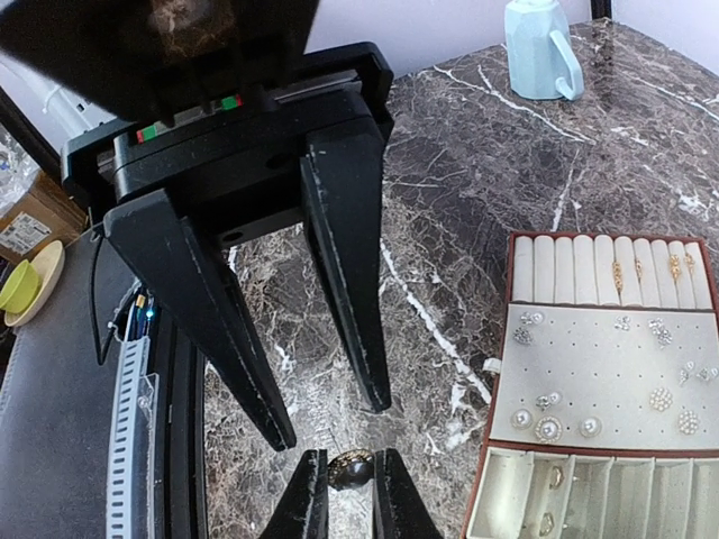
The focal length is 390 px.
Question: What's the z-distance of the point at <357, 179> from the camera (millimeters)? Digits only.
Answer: 92

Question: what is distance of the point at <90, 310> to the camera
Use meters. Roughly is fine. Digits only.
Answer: 0.45

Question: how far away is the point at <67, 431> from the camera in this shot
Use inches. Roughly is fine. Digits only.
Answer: 13

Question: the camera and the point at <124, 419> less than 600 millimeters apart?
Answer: Yes

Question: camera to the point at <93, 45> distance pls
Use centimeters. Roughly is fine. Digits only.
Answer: 3

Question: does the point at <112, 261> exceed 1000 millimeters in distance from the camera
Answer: No

